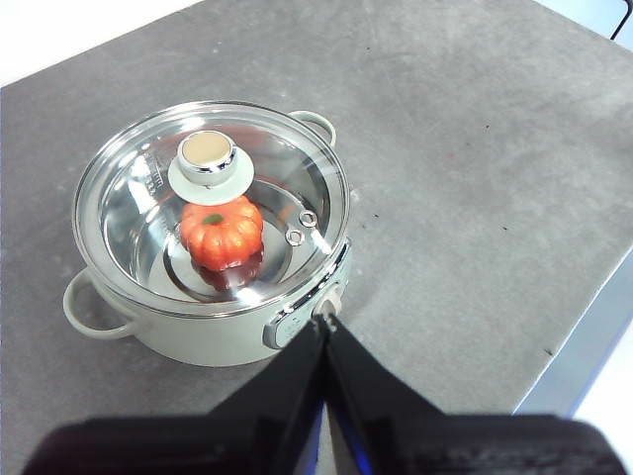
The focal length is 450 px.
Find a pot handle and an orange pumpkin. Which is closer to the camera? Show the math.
Pot handle: at (80, 281), depth: about 37.3 cm
Orange pumpkin: at (221, 235), depth: about 42.4 cm
Depths: 37.3 < 42.4
Answer: pot handle
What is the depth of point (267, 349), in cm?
41.5
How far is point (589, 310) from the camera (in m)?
0.52
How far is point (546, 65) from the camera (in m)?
0.76
